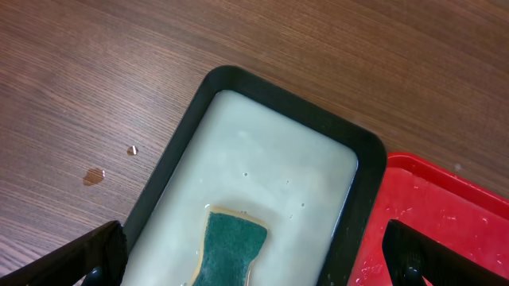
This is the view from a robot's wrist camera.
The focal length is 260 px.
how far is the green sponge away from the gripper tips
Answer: Approximately 16.1 centimetres.
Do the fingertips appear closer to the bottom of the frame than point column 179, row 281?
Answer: No.
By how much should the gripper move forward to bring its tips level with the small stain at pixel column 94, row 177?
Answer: About 13.3 centimetres along the axis.
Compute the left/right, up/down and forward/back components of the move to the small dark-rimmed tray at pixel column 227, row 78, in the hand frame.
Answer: Head 2.7 centimetres left, 1.8 centimetres up and 18.5 centimetres forward.
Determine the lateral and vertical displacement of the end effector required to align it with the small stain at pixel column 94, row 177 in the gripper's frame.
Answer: The sideways and vertical offset from the gripper's axis to the small stain at pixel column 94, row 177 is 15.2 centimetres left and 6.4 centimetres down.
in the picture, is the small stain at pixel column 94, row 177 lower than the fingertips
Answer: No.
